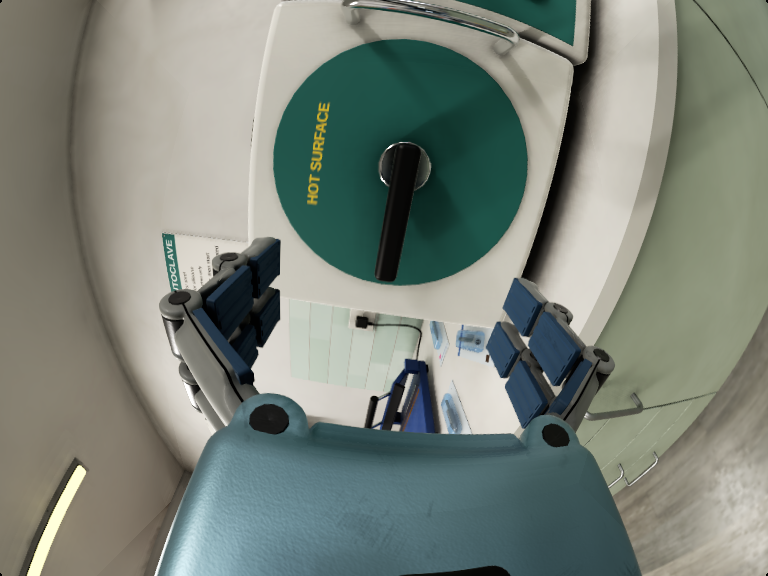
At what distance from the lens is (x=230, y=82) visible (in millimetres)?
588

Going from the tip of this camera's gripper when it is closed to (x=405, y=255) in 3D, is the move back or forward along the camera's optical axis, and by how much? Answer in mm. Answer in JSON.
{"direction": "forward", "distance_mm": 141}

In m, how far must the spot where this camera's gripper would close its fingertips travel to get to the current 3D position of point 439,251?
0.154

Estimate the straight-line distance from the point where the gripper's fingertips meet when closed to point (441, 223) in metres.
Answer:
0.151

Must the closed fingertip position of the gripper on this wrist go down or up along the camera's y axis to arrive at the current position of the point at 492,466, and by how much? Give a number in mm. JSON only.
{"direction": "down", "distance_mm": 27}

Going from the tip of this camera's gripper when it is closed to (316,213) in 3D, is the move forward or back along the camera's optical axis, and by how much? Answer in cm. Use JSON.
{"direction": "forward", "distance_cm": 12.1}

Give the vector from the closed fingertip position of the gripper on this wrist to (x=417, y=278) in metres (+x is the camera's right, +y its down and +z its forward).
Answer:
(0.030, -0.016, 0.153)

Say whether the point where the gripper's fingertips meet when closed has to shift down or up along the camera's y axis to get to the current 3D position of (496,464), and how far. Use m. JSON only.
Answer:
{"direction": "down", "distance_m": 0.027}

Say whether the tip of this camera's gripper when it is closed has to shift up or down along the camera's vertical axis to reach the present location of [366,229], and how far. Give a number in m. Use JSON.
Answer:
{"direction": "up", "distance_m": 0.063}

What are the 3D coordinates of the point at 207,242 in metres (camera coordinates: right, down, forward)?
(-0.577, -0.149, 0.813)

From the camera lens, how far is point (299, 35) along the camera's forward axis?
0.188 meters

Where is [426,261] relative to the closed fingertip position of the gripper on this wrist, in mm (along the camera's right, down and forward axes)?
(38, -33, 144)

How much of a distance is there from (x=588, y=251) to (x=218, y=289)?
0.295 metres

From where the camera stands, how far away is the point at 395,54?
19.8cm

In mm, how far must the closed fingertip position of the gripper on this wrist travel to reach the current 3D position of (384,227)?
99

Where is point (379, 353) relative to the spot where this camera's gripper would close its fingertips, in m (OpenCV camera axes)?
(-0.021, 0.228, 0.862)

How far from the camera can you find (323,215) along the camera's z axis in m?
0.271

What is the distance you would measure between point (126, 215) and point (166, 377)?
2.796 ft

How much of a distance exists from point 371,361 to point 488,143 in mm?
903

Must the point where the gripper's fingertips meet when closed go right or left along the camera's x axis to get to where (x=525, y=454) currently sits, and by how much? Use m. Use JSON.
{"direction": "right", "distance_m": 0.023}
